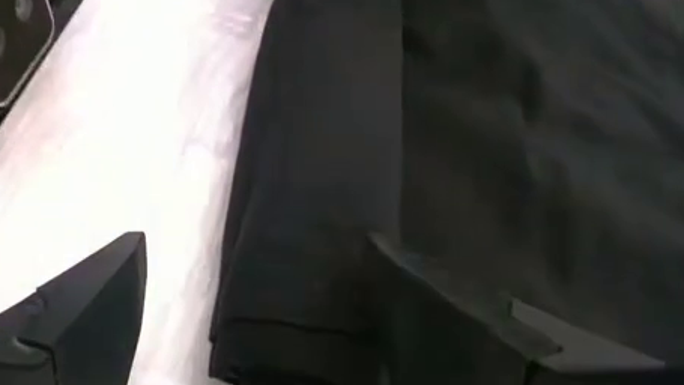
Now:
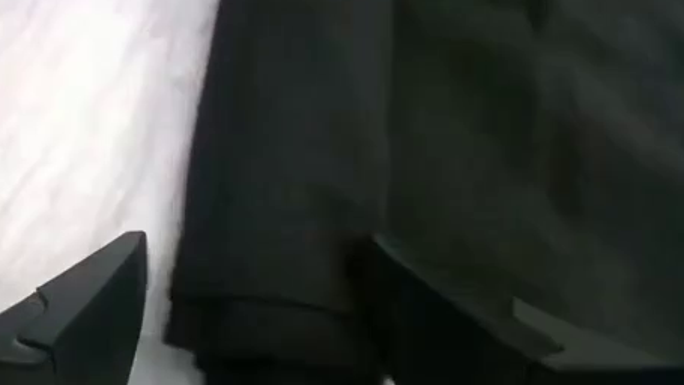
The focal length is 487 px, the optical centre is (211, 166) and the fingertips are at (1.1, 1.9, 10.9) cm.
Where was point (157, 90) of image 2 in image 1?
[207, 179]
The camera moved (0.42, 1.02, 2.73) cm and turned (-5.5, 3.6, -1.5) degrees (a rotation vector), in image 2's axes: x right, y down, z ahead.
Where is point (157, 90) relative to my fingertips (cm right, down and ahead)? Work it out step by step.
Match in image 1: (207, 179)
Lens distortion: small
With the camera's turn undone = (207, 179) rotated by (5.5, -3.6, 1.5) degrees = (177, 132)
Parallax in y = 132 − 90 = 42 px
Pixels from centre = 132 − 166 = -34 px
Depth = (focal length × move down − pixels from centre × move ahead) / parallax = (487 × 1.02 − (-34) × 2.73) / 42 = (496.74 − (-92.82)) / 42 = 589.56 / 42 = 14.0 cm
Right of the camera = (x − centre x) × depth / focal length = (157 − 211) × 14.0 / 487 = -1.6 cm
Down from the camera = (y − centre y) × depth / focal length = (90 − 166) × 14.0 / 487 = -2.2 cm
Offset = (right, down, depth) − fingertips = (-1.6, -2.2, 14.0) − (1.1, 1.9, 10.9) = (-2.7, -4.1, 3.1) cm
If I closed now, would that point be between the fingertips? no
